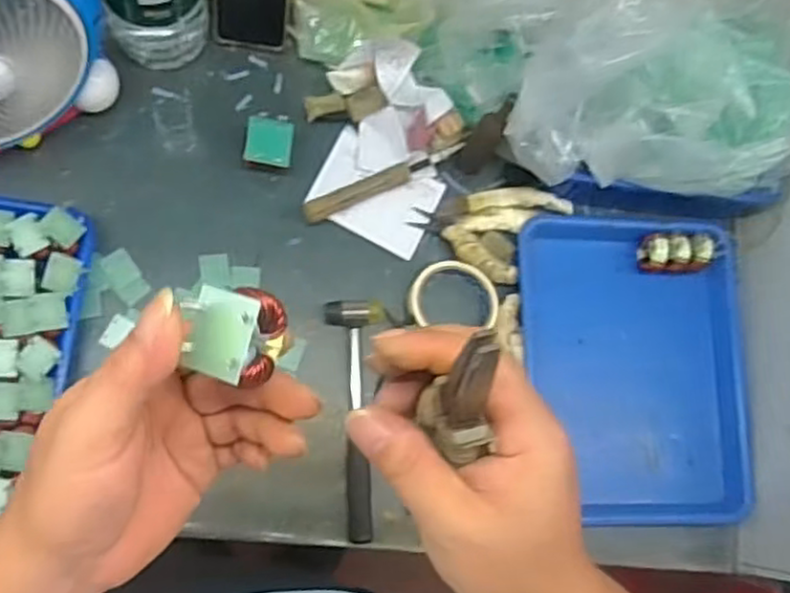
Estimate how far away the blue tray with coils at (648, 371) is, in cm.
77.7
